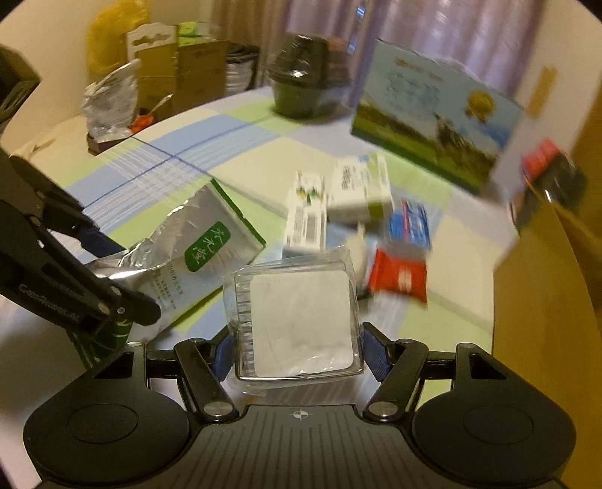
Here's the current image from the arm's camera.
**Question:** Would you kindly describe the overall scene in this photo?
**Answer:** A black gripper is working over a table with a checked cloth in pale blue, green and white. Various packaged items, small cartons and a large illustrated box sit on the table, and another dark robotic part reaches in from the left beside a silver and green pouch. Light purple curtains and some cardboard boxes can be seen in the background.

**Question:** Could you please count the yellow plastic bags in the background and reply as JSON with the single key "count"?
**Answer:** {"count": 1}

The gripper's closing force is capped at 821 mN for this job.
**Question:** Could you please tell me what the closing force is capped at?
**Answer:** 821 mN

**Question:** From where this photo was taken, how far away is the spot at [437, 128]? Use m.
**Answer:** ~0.393m

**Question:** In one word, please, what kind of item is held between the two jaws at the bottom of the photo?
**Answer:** Container

